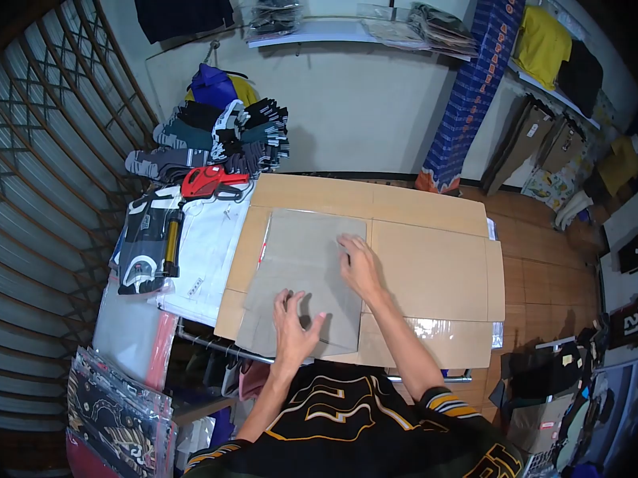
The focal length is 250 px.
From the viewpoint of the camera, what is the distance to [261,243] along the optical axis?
0.639 metres

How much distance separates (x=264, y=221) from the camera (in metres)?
0.665

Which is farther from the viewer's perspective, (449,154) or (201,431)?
(449,154)

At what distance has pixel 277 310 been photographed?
0.487 m

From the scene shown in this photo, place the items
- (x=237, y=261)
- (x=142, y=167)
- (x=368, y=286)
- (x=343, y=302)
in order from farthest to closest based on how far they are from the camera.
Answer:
1. (x=142, y=167)
2. (x=237, y=261)
3. (x=343, y=302)
4. (x=368, y=286)

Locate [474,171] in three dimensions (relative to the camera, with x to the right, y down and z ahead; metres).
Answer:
(1.248, -0.540, 1.616)

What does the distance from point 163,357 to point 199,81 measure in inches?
49.96

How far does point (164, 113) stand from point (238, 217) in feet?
4.909

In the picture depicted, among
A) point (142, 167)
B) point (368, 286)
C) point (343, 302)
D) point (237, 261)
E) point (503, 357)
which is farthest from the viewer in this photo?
point (503, 357)

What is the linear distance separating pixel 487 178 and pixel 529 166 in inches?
18.47

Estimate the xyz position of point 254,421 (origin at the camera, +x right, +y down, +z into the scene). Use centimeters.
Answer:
(-12.1, 35.6, 36.6)

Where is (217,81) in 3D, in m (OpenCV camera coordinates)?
(-0.524, -0.845, 1.017)

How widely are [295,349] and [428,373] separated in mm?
263

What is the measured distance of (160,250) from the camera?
0.658m

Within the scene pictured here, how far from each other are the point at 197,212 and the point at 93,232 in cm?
128.1

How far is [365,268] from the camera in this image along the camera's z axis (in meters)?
0.498

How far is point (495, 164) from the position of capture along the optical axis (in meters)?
1.502

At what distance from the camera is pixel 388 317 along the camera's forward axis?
0.448 meters

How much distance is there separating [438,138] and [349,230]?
1152mm

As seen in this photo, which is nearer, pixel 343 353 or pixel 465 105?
pixel 343 353

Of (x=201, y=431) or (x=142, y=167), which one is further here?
(x=142, y=167)

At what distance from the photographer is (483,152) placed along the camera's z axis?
148.4cm

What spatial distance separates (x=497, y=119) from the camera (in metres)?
1.245
